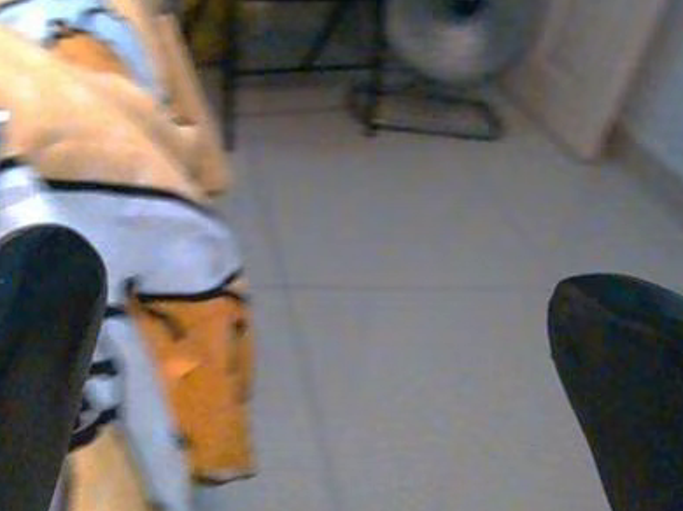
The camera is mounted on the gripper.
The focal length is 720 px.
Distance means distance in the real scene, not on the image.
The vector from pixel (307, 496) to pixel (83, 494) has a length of 690 mm.
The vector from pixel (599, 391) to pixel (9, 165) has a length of 274 mm.
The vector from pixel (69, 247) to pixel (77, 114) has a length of 278 mm.
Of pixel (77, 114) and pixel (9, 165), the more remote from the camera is pixel (77, 114).
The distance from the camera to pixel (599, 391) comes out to 94 mm.
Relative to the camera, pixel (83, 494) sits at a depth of 269 mm.
